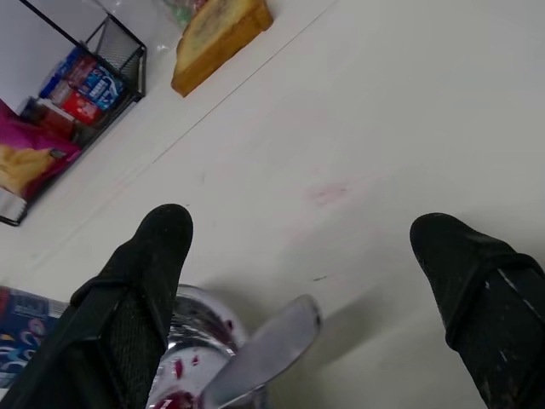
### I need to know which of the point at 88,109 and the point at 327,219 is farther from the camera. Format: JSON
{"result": "point at 88,109"}

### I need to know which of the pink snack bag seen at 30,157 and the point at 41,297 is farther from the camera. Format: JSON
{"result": "pink snack bag seen at 30,157"}

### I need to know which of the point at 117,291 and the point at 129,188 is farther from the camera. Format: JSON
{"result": "point at 129,188"}

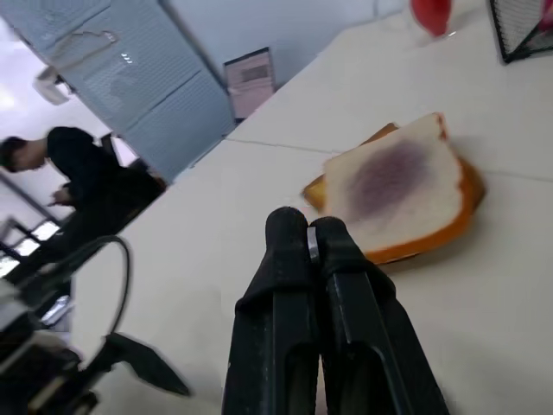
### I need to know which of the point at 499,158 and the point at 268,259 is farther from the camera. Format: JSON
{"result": "point at 499,158"}

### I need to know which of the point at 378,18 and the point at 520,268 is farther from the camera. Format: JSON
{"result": "point at 378,18"}

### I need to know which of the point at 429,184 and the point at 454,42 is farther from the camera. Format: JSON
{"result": "point at 454,42"}

